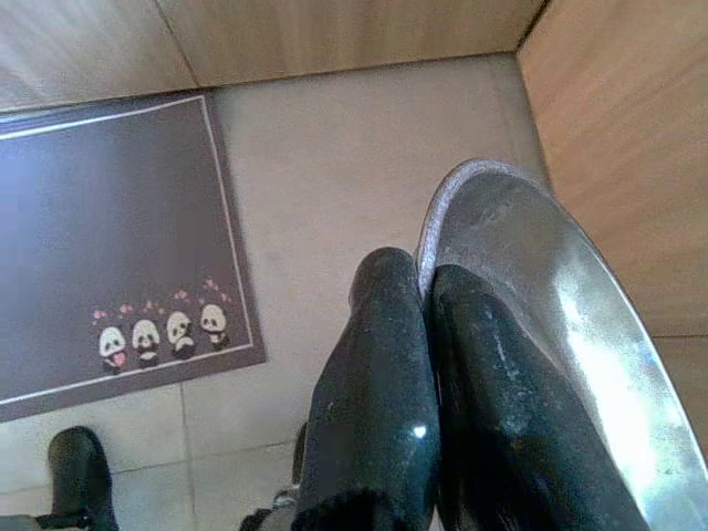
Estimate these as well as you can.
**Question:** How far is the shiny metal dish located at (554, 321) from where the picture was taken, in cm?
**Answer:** 20.1 centimeters

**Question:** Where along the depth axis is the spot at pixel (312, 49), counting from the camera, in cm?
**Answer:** 65.9 centimeters

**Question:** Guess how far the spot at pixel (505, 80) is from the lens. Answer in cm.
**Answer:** 75.6 centimeters

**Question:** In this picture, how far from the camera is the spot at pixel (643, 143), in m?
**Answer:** 0.515 meters

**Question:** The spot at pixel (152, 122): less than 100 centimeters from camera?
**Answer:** yes

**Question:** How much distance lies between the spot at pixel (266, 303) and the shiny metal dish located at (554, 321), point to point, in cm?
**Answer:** 51.9 centimeters

